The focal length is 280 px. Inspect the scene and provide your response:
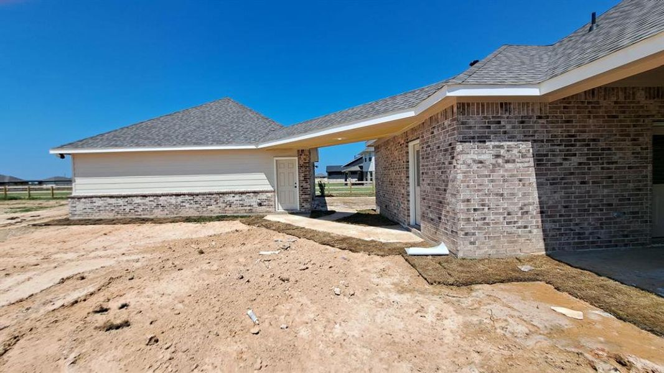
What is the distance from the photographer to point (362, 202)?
15.7 metres

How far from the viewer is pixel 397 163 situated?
329 inches

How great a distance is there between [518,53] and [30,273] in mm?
10602

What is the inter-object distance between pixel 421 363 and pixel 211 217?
9.75 meters

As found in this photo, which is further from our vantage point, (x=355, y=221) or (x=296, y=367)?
(x=355, y=221)

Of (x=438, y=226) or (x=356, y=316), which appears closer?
(x=356, y=316)

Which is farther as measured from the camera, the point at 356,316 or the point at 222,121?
the point at 222,121

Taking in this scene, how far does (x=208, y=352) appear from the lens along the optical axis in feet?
8.16

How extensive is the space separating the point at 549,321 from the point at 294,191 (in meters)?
9.69

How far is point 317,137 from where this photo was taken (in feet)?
27.4

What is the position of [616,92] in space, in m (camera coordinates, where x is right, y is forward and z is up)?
(4.96, 4.82, 1.63)

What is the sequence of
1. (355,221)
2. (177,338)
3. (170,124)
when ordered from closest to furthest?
(177,338)
(355,221)
(170,124)

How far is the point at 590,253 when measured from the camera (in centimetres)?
470

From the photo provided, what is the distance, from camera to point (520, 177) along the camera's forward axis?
4.76 m

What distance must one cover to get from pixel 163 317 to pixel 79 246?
5.40 meters

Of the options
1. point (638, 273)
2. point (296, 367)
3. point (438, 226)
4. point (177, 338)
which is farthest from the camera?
point (438, 226)

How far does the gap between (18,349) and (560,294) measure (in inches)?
229

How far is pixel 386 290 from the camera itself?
3730 mm

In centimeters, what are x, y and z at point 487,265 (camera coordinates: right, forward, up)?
(249, 441, -126)

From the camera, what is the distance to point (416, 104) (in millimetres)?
5637

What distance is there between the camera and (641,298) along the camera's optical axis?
315cm

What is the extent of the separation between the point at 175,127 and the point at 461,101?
1205cm

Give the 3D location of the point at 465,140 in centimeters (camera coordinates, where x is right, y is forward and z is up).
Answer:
(227, 469, 79)
